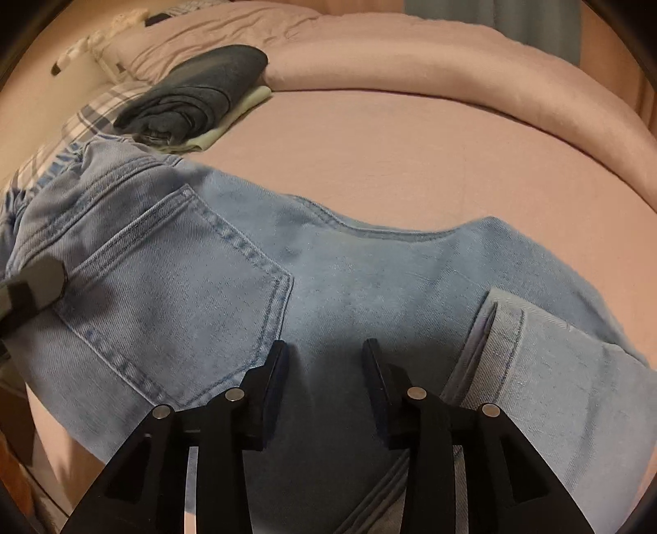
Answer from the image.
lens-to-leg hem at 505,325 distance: 4 inches
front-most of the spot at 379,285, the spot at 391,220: The spot at 379,285
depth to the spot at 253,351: 5 inches
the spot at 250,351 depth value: 5 inches
